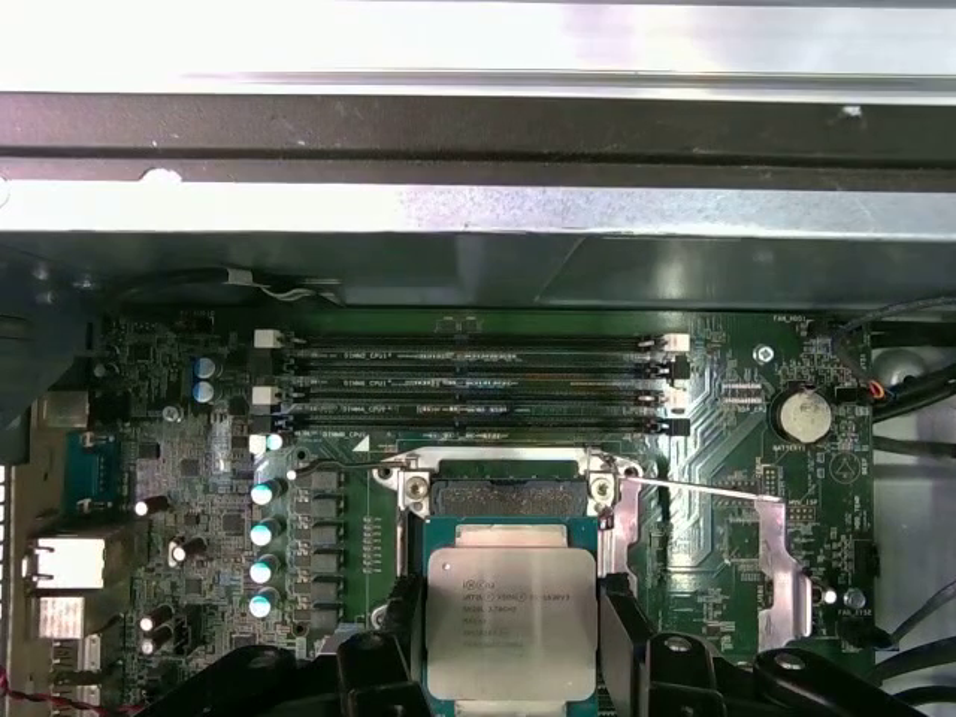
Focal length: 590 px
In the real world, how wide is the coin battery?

Roughly 2.3 cm.

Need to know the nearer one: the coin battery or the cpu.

The cpu.

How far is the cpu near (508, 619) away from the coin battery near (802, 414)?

Roughly 14.7 cm.

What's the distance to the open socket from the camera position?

Roughly 22.4 cm.

